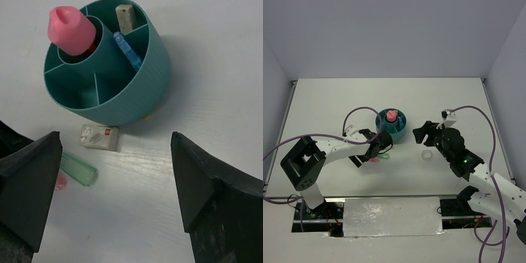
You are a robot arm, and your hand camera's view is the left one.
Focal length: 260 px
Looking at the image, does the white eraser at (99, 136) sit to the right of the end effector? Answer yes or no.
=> no
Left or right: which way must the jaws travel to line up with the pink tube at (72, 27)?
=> For the pink tube at (72, 27), it's left.
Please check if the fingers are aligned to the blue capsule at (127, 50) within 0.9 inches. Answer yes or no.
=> no
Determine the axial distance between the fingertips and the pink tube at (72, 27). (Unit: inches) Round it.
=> Close to 5 inches.
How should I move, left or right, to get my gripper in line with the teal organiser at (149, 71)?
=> Right, as far as I can tell.
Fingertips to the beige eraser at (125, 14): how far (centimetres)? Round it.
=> About 20 centimetres from the beige eraser at (125, 14).
